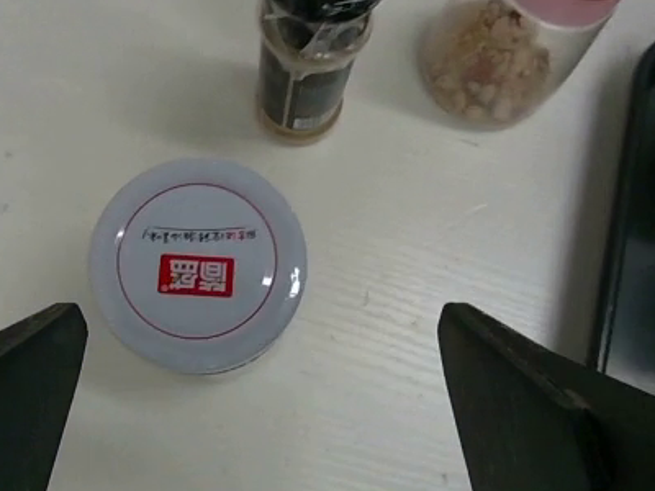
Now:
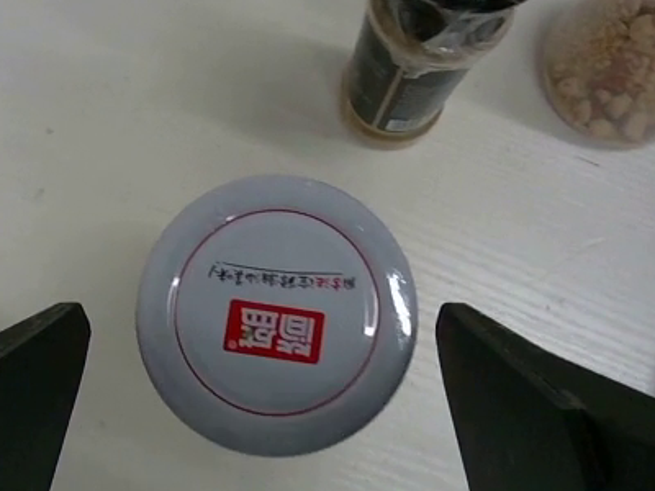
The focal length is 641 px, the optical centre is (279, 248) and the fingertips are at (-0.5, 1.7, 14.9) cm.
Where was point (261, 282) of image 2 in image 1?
[183, 239]
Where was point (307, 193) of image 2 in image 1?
[214, 169]
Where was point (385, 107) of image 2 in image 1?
[288, 108]
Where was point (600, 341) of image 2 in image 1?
[492, 290]
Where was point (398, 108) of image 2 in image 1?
[299, 108]
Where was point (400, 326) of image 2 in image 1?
[293, 264]
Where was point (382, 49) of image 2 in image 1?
[274, 60]
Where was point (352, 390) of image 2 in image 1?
[259, 314]
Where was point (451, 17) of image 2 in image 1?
[314, 28]
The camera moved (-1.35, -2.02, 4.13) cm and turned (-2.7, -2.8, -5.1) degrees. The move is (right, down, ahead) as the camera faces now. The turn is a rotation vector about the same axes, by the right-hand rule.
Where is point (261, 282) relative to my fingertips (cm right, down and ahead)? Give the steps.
Match in image 1: (183, 239)
Lens distortion: small
Corrected for the turn = (183, 239) rotated by (2.7, 2.8, 5.1) degrees = (217, 202)
Parallax in y = 202 - 282 = -80 px
Pixels from centre = 202 - 248 = -46 px
Depth = (focal length * move down - pixels from centre * move ahead) / parallax = (641 * (-2.02) - (-46) * 4.13) / (-80) = (-1294.82 - (-189.98)) / (-80) = -1104.84 / (-80) = 13.8 cm
Right of the camera = (x - centre x) * depth / focal length = (261 - 279) * 13.8 / 641 = -0.4 cm
Down from the camera = (y - centre y) * depth / focal length = (282 - 248) * 13.8 / 641 = 0.7 cm
From the fingertips = (right, down, depth) - fingertips = (-0.4, 0.7, 13.8) - (-0.5, 1.7, 14.9) = (0.1, -1.0, -1.1) cm
Would the fingertips close on that exact spot? maybe
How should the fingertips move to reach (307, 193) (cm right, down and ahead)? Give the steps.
Match in image 1: (214, 169)
Lens distortion: small
Corrected for the turn = (214, 169) rotated by (2.7, 2.8, 5.1) degrees = (254, 134)
Parallax in y = 134 - 193 = -59 px
Pixels from centre = 134 - 248 = -114 px
Depth = (focal length * move down - pixels from centre * move ahead) / parallax = (641 * (-2.02) - (-114) * 4.13) / (-59) = (-1294.82 - (-470.82)) / (-59) = -824 / (-59) = 14.0 cm
Right of the camera = (x - centre x) * depth / focal length = (307 - 279) * 14.0 / 641 = 0.6 cm
Down from the camera = (y - centre y) * depth / focal length = (193 - 248) * 14.0 / 641 = -1.2 cm
From the fingertips = (right, down, depth) - fingertips = (0.6, -1.2, 14.0) - (-0.5, 1.7, 14.9) = (1.1, -2.9, -0.9) cm
Would the fingertips close on that exact spot? no
